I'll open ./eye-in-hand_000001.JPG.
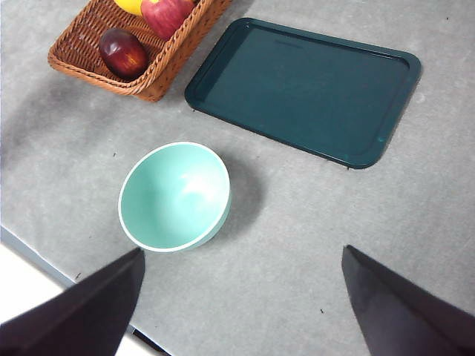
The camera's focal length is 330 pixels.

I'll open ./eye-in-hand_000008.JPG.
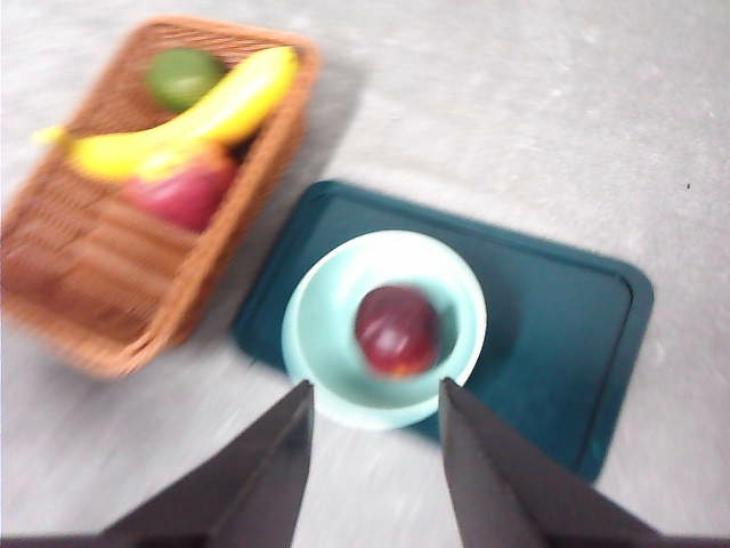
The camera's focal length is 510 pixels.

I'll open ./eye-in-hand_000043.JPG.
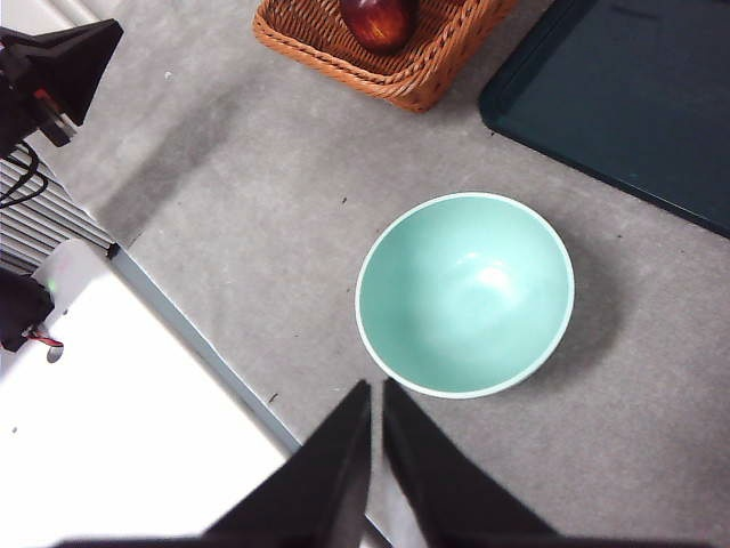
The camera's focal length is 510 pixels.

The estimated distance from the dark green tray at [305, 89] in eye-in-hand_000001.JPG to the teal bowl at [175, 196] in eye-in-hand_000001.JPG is 20.8 centimeters.
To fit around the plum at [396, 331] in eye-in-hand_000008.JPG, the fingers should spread 5.0 centimeters.
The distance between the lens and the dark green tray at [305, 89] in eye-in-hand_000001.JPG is 41.8 centimeters.
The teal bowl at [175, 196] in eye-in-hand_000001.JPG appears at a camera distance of 40.0 centimeters.
